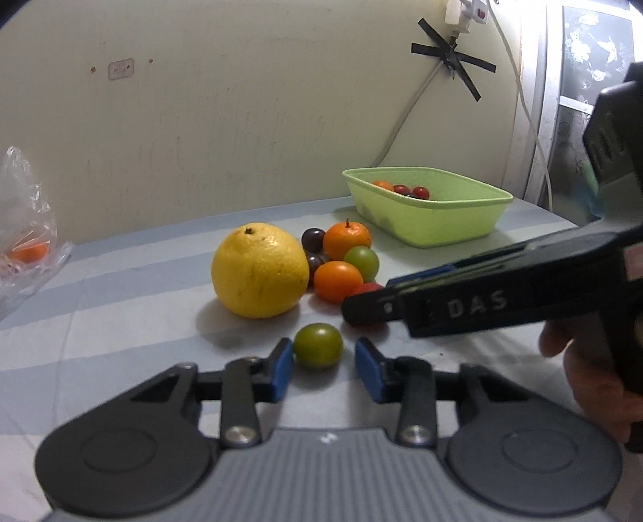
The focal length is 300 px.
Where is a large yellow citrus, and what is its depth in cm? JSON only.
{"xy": [260, 265], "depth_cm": 17.0}
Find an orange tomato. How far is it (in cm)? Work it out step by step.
Location: (336, 278)
Edges: (318, 295), (352, 265)
Span in the image = √((352 - 318)² + (295 - 265)²) = 45 px
True span ≈ 3.1 cm
Depth = focal length · true span / span in the image = 300 · 3.1 / 45 = 20.7 cm
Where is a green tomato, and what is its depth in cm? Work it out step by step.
Location: (318, 345)
Edges: (314, 368), (322, 323)
Span in the image = √((322 - 314)² + (368 - 323)²) = 46 px
True span ≈ 2.4 cm
Depth = focal length · true span / span in the image = 300 · 2.4 / 46 = 15.7 cm
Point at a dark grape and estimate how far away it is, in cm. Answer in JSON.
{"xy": [313, 236], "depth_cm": 26.4}
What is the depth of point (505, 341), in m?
0.177
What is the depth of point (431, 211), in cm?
25.1
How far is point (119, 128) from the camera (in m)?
0.261
